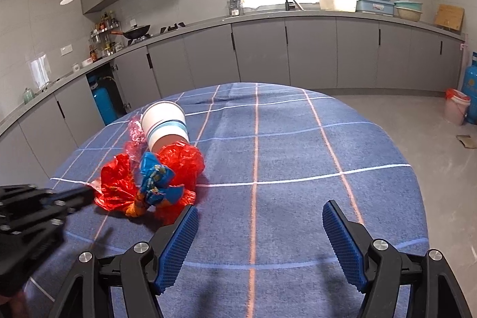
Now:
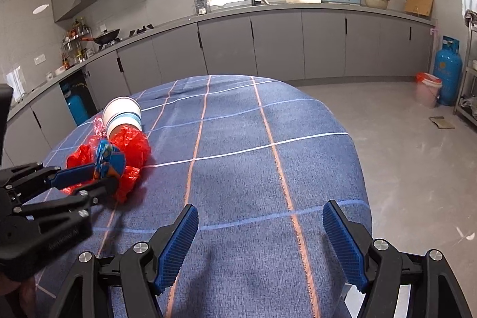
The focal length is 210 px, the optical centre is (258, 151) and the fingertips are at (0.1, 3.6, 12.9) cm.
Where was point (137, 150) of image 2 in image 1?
[192, 169]
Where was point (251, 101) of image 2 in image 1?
[309, 118]
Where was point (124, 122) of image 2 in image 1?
[171, 132]
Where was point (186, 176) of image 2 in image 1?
[249, 202]
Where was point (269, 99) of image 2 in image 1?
[328, 118]
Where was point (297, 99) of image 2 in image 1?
[357, 122]
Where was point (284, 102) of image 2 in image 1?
[345, 124]
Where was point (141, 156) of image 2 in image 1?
[195, 176]
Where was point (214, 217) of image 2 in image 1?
[288, 254]
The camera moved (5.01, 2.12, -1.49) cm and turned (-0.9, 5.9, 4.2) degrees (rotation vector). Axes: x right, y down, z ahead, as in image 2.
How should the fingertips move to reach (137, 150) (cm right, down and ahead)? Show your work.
Match in image 1: (192, 169)
Lens distortion: too large to triangulate
Depth ≈ 20.9 cm
Right of the camera ≈ -13.6 cm
Down from the camera ≈ -0.1 cm
From the fingertips = (right, down, depth) - fingertips = (-13.6, -0.1, 20.9) - (0.1, 3.6, 12.9) = (-13.7, -3.7, 8.0) cm
Between the fingers? no
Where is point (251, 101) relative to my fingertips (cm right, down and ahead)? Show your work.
Match in image 1: (309, 118)
Lens distortion: small
Without the rotation = (309, 118) rotated by (0.9, -5.9, -4.2) degrees = (284, 112)
Parallax in x = 284 - 251 = 33 px
Pixels from centre = 284 - 258 = 26 px
Depth = (focal length * move right - pixels from centre * move ahead) / parallax = (210 * 5.01 - 26 * (-1.49)) / 33 = (1052.1 - (-38.74)) / 33 = 1090.84 / 33 = 33.1 cm
Right of the camera ≈ -1.0 cm
Down from the camera ≈ -8.0 cm
From the fingertips = (right, down, depth) - fingertips = (-1.0, -8.0, 33.1) - (0.1, 3.6, 12.9) = (-1.1, -11.6, 20.2) cm
Between the fingers? no
